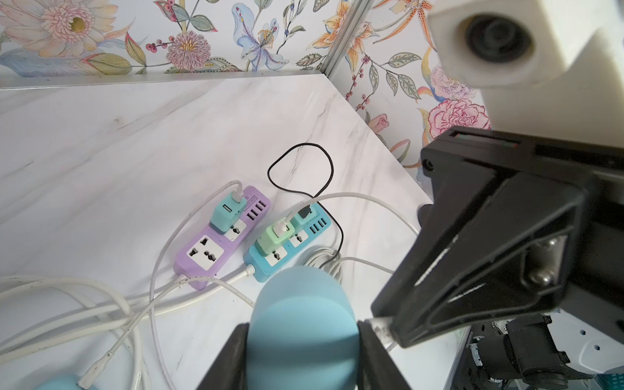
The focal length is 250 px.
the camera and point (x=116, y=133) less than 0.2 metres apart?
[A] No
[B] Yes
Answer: [A] No
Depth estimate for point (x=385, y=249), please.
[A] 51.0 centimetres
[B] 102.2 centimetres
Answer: [A] 51.0 centimetres
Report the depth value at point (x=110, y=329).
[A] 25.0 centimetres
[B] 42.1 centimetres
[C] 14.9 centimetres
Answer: [A] 25.0 centimetres
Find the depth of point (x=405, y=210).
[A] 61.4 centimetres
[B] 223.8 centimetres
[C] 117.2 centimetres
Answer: [A] 61.4 centimetres
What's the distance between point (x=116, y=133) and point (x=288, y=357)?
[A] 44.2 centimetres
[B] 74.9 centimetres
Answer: [A] 44.2 centimetres
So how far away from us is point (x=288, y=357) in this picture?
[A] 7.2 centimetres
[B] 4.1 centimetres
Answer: [A] 7.2 centimetres
